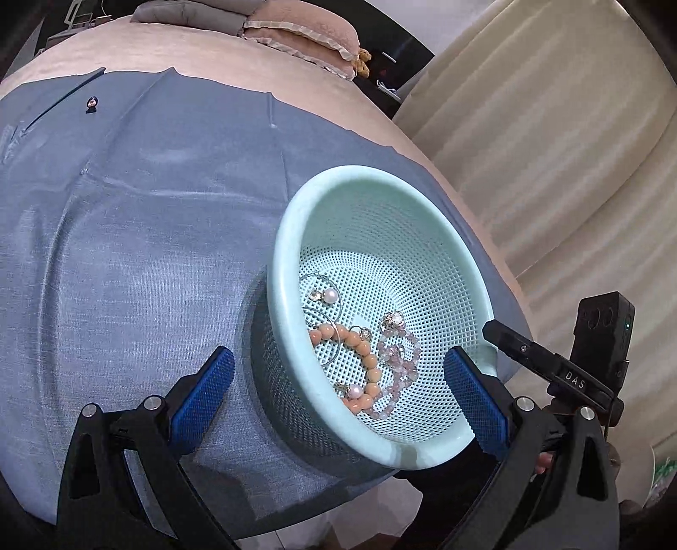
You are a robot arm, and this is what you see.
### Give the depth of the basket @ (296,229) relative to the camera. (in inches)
~5 in.

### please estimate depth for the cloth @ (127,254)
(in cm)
~13 cm.

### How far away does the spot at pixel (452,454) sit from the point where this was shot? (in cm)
~11 cm.

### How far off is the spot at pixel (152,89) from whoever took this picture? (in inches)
~9 in.

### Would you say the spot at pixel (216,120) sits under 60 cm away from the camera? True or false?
True.

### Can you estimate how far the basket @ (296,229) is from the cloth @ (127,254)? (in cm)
~12 cm.

